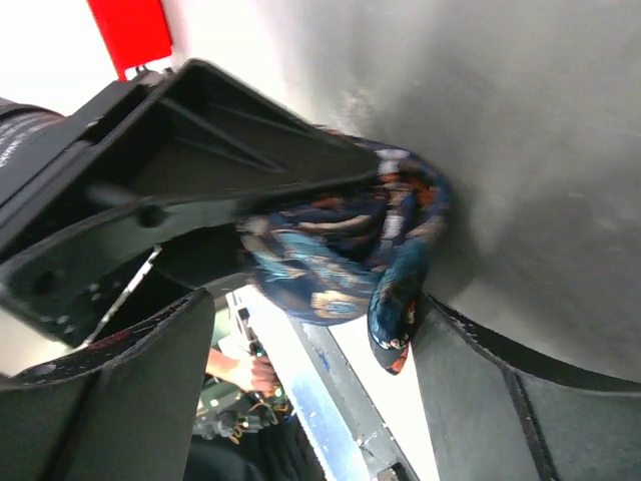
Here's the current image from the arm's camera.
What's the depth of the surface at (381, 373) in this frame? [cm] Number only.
26.2
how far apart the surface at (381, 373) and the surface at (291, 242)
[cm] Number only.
16.7
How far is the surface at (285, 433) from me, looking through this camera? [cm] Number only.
97.5
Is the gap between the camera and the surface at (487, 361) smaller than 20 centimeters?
Yes.
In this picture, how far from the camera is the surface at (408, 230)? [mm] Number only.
131
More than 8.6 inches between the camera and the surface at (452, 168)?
No.
